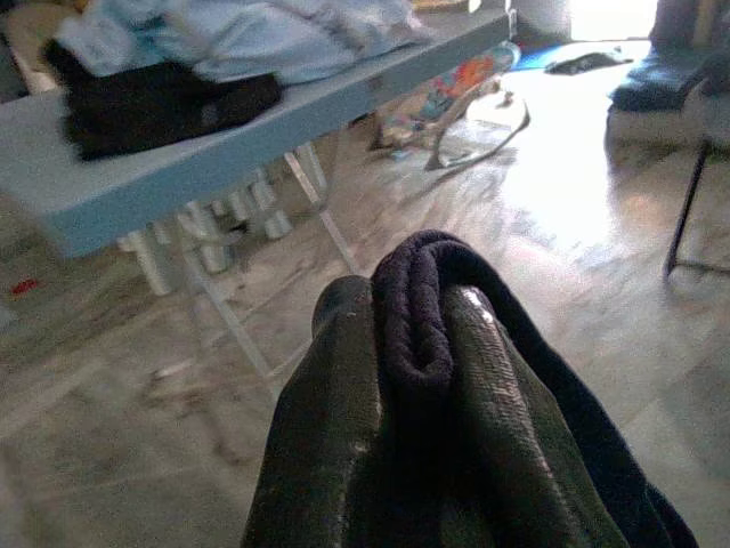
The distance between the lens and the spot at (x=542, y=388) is 6.4 cm.
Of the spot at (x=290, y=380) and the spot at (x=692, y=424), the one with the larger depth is the spot at (x=692, y=424).
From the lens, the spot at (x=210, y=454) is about 100.7 cm away.
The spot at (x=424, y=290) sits 7.7 cm from the camera.
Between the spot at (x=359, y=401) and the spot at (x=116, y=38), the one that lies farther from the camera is the spot at (x=116, y=38).
